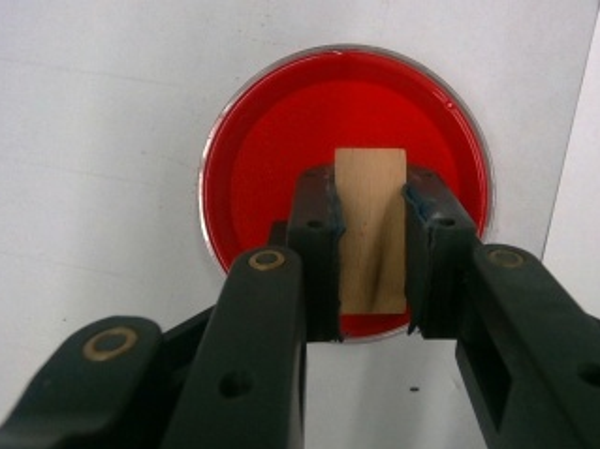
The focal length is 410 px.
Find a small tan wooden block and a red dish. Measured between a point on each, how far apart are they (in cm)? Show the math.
Small tan wooden block: at (369, 168), depth ≈ 9.3 cm
Red dish: at (343, 96), depth ≈ 10.7 cm
Difference in the image plane ≈ 2.2 cm
Depth difference = 10.7 - 9.3 = 1.4 cm
Straight-line distance = sqrt(difference in the image plane^2 + depth difference^2) = sqrt(2.2^2 + 1.4^2) = 2.6 cm
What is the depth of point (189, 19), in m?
0.12
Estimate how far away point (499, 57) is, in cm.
11.6
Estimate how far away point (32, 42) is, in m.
0.12
